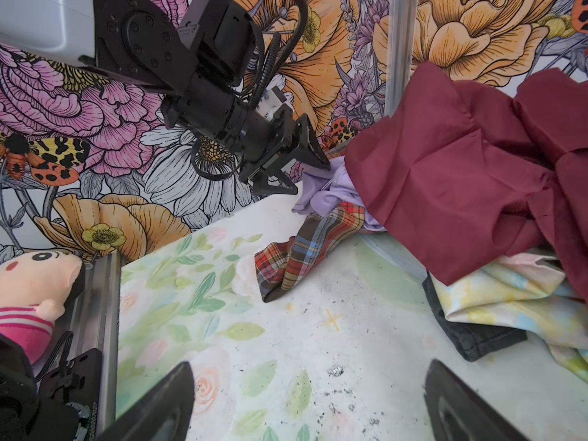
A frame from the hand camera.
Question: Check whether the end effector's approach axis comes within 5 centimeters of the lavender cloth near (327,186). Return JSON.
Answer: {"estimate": true}

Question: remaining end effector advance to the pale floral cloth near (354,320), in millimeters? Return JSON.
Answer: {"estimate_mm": 176}

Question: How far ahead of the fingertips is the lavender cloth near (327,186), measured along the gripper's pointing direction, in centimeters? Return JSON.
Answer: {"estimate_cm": 30}

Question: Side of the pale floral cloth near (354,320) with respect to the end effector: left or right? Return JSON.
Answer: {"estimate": "right"}

